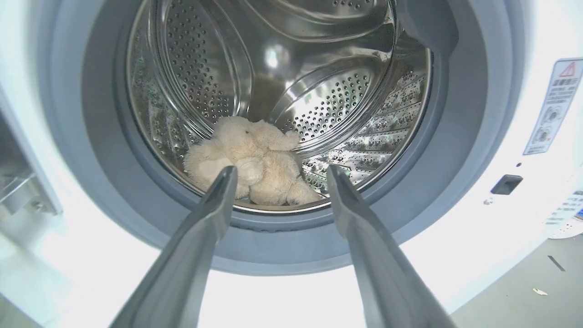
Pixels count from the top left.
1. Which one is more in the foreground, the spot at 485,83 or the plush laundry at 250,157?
the spot at 485,83
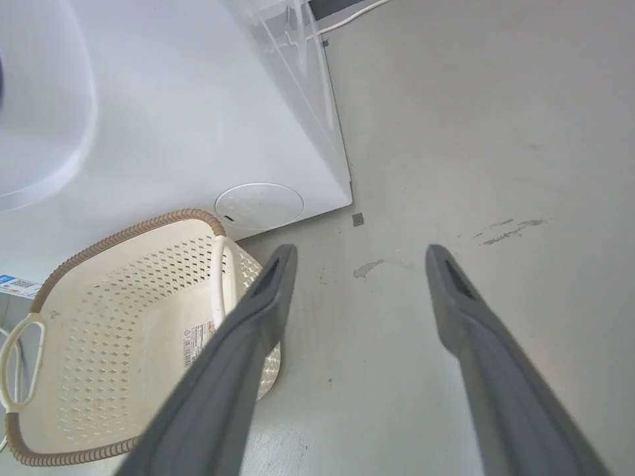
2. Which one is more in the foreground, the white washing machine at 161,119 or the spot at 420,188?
the white washing machine at 161,119
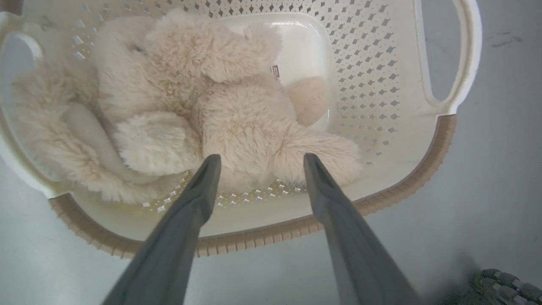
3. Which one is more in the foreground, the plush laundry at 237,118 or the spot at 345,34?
the plush laundry at 237,118
